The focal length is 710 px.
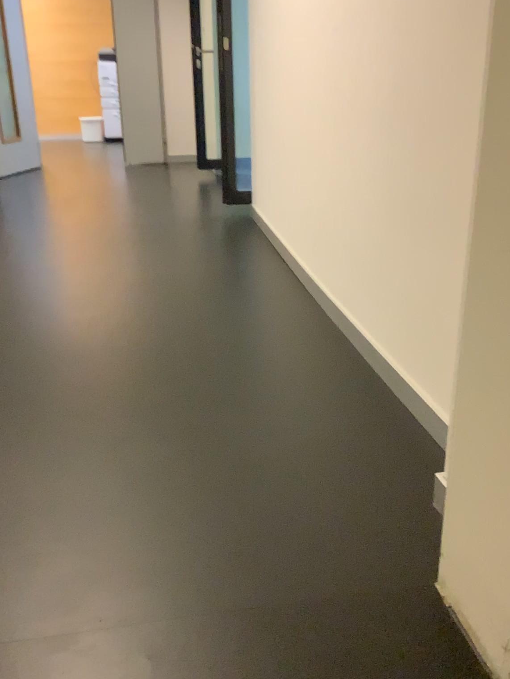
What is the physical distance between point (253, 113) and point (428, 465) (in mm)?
3169

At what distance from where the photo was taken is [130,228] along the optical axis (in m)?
4.62

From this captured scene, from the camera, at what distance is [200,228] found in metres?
4.57

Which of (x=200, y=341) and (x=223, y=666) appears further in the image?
(x=200, y=341)

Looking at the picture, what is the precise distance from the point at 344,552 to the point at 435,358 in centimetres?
66

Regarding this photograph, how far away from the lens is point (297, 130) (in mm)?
3326

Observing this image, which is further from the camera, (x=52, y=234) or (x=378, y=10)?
(x=52, y=234)

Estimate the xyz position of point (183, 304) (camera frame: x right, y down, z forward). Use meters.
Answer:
(-0.31, -0.15, 3.12)

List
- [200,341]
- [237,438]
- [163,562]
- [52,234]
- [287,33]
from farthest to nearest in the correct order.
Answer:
1. [52,234]
2. [287,33]
3. [200,341]
4. [237,438]
5. [163,562]

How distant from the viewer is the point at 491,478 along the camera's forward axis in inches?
44.1

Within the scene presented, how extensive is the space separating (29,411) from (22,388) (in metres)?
0.19

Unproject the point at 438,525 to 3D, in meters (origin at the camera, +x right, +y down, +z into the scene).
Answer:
(0.40, 0.40, 1.53)

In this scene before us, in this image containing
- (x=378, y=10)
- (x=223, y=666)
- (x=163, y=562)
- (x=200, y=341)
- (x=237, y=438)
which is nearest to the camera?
(x=223, y=666)

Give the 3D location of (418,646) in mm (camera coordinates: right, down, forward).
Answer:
(285, 537, 1229)

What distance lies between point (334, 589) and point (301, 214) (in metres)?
2.24

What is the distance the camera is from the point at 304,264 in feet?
11.0

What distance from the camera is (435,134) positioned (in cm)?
179

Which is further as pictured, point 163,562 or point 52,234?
point 52,234

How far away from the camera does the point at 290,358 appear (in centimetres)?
251

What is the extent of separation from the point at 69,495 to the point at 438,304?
3.45 feet

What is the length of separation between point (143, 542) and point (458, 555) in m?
0.67

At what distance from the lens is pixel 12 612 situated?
1334 millimetres

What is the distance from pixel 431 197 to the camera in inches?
72.6
